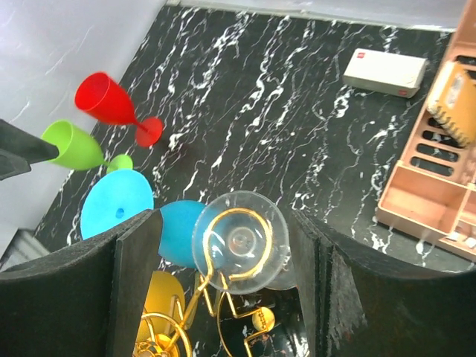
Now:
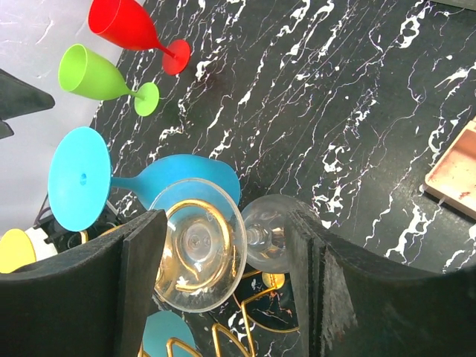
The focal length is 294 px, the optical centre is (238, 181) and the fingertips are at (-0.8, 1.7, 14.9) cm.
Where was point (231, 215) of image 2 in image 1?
[269, 214]
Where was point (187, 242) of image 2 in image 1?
[231, 242]
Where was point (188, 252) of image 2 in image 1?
[232, 250]
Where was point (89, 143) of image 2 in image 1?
[126, 182]
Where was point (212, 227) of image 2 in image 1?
[253, 228]
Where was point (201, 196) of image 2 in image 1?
[242, 204]
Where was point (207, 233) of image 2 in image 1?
[249, 232]
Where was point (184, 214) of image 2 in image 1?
[227, 221]
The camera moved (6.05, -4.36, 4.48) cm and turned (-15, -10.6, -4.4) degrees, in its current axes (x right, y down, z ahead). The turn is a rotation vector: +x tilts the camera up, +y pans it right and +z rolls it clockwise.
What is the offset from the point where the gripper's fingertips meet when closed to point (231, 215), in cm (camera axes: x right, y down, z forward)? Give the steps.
Match in image 1: (269, 214)
Lens distortion: small
Corrected for the turn = (269, 214) rotated by (15, 10.6, 4.4) degrees = (327, 141)
Disparity in x = 327 − 231 = 96 px
Pixels from centre = 327 − 238 = 89 px
Depth = (focal length × move right − pixels from centre × move ahead) ÷ disparity = (294 × 6.05 − 89 × 4.48) ÷ 96 = (1778.7 − 398.72) ÷ 96 = 1379.98 ÷ 96 = 14.4 cm
Right of the camera = (x − centre x) × depth ÷ focal length = (231 − 238) × 14.4 ÷ 294 = -0.3 cm
Down from the camera = (y − centre y) × depth ÷ focal length = (215 − 181) × 14.4 ÷ 294 = 1.7 cm
From the fingertips = (right, down, depth) − fingertips = (-0.3, 1.7, 14.4) − (-0.8, 1.7, 14.9) = (0.5, 0.0, -0.5) cm
Is that point where the fingertips would close? yes
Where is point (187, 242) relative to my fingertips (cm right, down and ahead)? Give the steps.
Match in image 1: (231, 242)
Lens distortion: small
Corrected for the turn = (231, 242) rotated by (15, 10.6, 4.4) degrees = (284, 166)
Disparity in x = 284 − 187 = 97 px
Pixels from centre = 284 − 238 = 46 px
Depth = (focal length × move right − pixels from centre × move ahead) ÷ disparity = (294 × 6.05 − 46 × 4.48) ÷ 97 = (1778.7 − 206.08) ÷ 97 = 1572.62 ÷ 97 = 16.2 cm
Right of the camera = (x − centre x) × depth ÷ focal length = (187 − 238) × 16.2 ÷ 294 = -2.8 cm
Down from the camera = (y − centre y) × depth ÷ focal length = (242 − 181) × 16.2 ÷ 294 = 3.4 cm
From the fingertips = (right, down, depth) − fingertips = (-2.8, 3.4, 16.2) − (-0.8, 1.7, 14.9) = (-2.0, 1.7, 1.3) cm
Is that point where the fingertips would close? no
